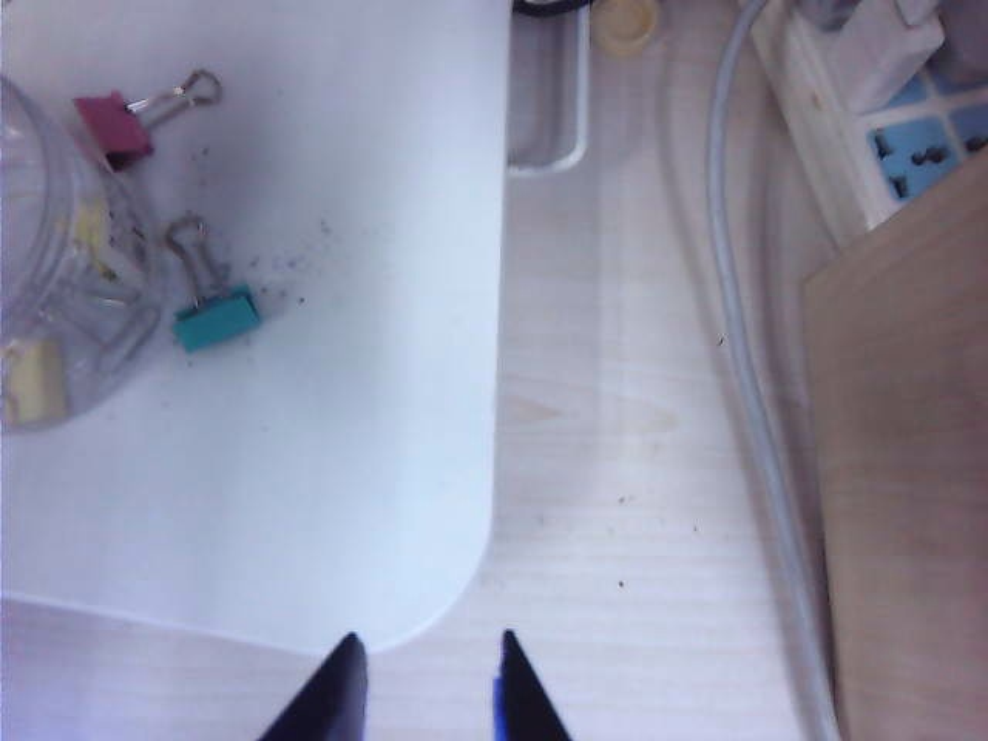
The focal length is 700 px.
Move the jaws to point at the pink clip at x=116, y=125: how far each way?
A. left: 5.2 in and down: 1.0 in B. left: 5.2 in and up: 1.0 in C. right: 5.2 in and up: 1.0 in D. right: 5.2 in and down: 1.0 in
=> B. left: 5.2 in and up: 1.0 in
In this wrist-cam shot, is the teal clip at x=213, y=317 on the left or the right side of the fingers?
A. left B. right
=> A. left
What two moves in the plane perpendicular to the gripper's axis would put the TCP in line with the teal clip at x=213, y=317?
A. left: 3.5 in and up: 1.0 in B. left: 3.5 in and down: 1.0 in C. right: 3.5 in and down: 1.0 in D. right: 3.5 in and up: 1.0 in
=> B. left: 3.5 in and down: 1.0 in
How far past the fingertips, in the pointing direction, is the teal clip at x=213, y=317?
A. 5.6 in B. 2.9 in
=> A. 5.6 in
